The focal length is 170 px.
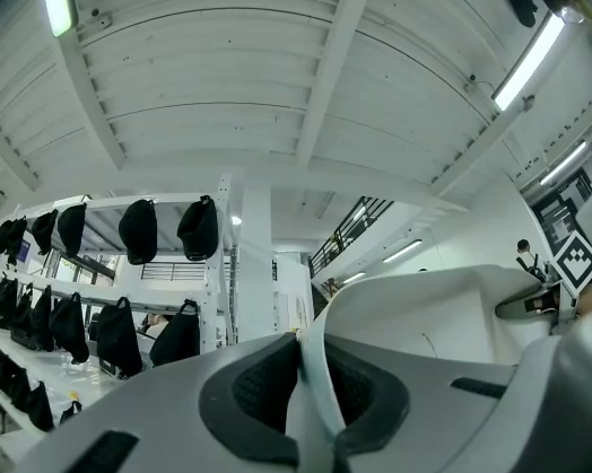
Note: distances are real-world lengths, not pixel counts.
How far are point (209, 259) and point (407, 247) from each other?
3797 mm

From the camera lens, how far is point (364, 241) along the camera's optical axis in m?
3.730

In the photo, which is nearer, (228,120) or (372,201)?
(228,120)

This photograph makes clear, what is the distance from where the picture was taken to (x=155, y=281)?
5301 mm

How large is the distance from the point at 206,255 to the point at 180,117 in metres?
1.425

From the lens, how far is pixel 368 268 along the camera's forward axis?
514.9 cm

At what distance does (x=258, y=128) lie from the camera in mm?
1382

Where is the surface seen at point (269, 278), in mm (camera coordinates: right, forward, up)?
(-168, 1049, -264)

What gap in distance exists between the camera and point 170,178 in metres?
1.395

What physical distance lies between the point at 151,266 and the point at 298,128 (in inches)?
295.58

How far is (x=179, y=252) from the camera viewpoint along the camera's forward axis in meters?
1.076

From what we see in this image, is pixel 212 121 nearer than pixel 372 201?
Yes

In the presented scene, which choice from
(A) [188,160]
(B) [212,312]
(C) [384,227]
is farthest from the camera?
(C) [384,227]

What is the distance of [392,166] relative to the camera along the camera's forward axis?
1.844 metres

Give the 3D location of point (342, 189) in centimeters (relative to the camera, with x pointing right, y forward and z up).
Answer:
(50.6, 179.9, 51.8)

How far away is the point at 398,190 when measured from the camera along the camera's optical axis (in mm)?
1857

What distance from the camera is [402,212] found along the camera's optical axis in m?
2.651

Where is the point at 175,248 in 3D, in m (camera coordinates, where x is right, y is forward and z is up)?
(-0.859, 1.065, -0.076)

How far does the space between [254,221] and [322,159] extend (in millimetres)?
1048

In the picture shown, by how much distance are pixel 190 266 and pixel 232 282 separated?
19.951ft

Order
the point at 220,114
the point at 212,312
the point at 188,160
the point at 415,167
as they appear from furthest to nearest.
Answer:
the point at 415,167, the point at 188,160, the point at 220,114, the point at 212,312

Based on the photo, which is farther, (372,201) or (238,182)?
(372,201)

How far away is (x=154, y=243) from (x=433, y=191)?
3.026 m
